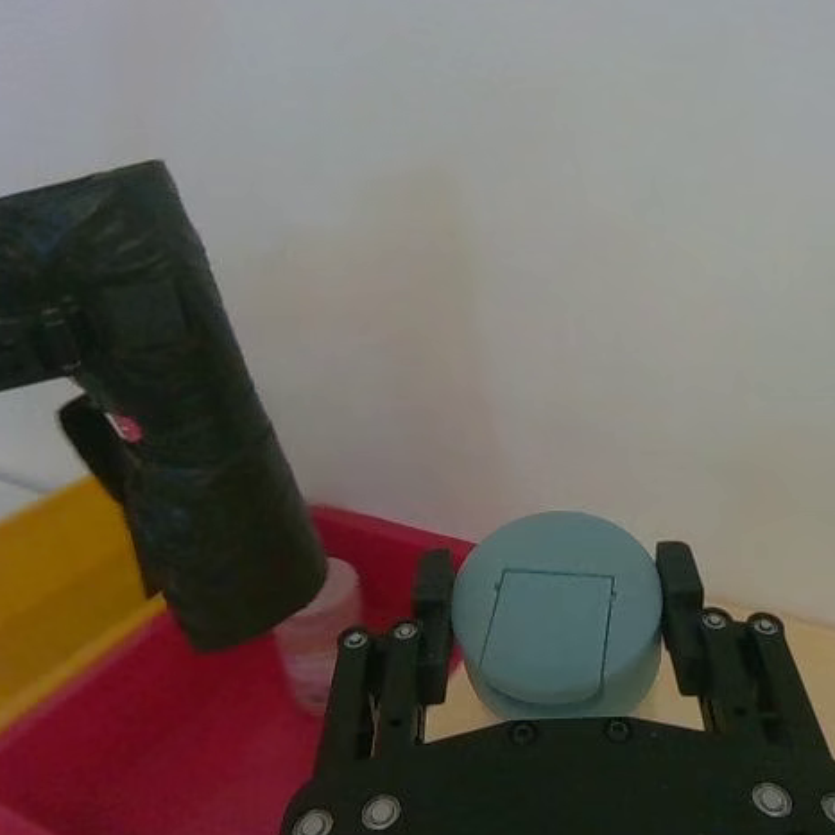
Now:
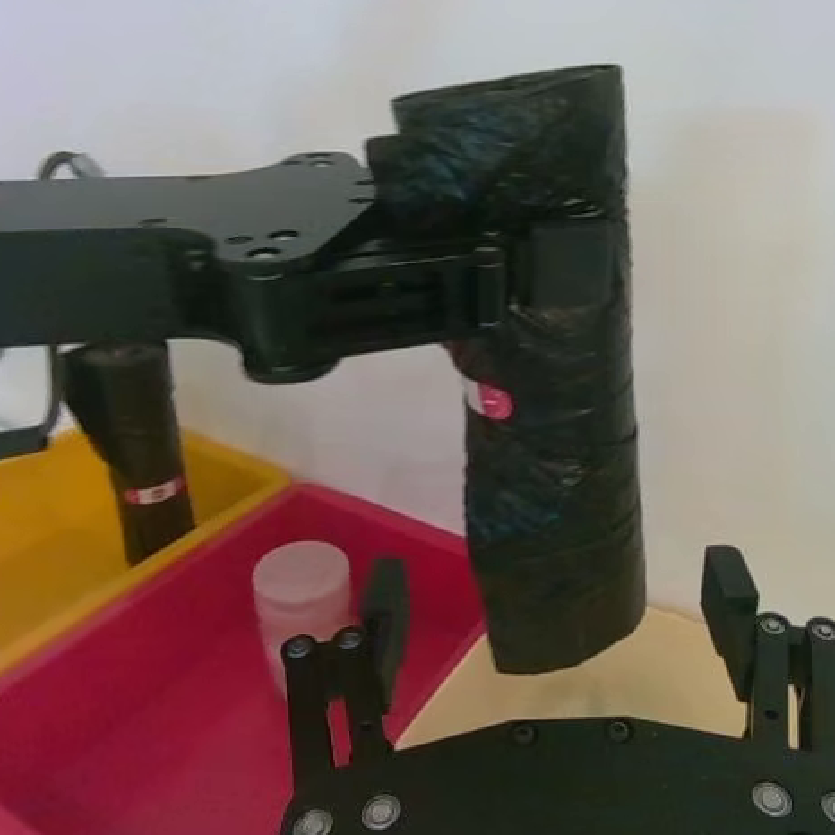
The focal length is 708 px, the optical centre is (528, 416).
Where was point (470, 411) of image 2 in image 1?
moved
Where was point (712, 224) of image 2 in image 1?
[661, 214]
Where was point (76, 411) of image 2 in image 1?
[86, 458]
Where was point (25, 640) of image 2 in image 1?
[53, 673]
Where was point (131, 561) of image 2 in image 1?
[148, 594]
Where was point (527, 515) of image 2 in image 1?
moved
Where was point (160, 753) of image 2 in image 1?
[190, 773]
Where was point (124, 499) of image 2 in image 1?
[136, 536]
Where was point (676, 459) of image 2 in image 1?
[656, 442]
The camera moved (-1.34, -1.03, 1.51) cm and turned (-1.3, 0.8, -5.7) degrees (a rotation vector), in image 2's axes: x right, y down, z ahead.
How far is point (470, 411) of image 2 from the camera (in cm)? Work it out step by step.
In image 1: it moved, so can't triangulate
Estimated depth ≈ 18.7 cm
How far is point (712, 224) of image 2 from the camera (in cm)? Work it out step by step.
In image 1: (661, 214)
Lens distortion: small
Without the rotation = (661, 214) rotated by (1.3, -0.8, 5.7) degrees = (672, 211)
Disparity in x = 672 - 712 = -40 px
Pixels from centre = 672 - 528 = 144 px
Depth = (focal length * move right - pixels from centre * move ahead) / disparity = (708 * (-1.34) - 144 * 1.51) / (-40) = (-948.72 - 217.44) / (-40) = -1166.16 / (-40) = 29.2 cm
